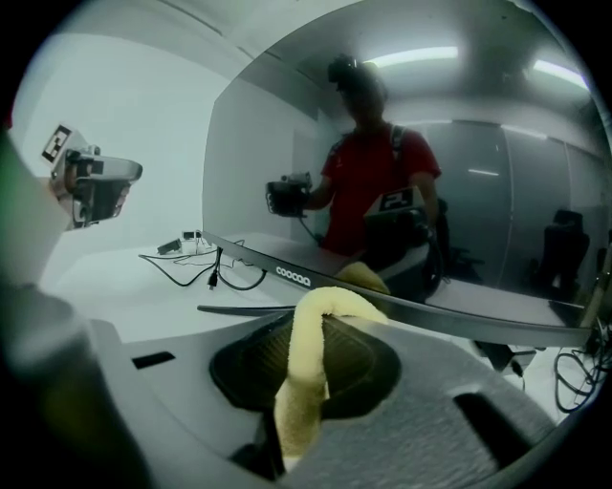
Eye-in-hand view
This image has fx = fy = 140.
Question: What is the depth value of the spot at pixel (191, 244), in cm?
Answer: 57.1cm

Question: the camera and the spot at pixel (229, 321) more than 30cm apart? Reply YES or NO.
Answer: NO

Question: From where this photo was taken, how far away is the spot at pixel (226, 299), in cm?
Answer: 26.2cm

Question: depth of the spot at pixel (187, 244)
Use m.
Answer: 0.555m

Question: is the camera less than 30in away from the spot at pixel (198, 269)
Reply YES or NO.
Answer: YES

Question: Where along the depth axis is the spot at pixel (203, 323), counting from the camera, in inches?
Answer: 7.5in

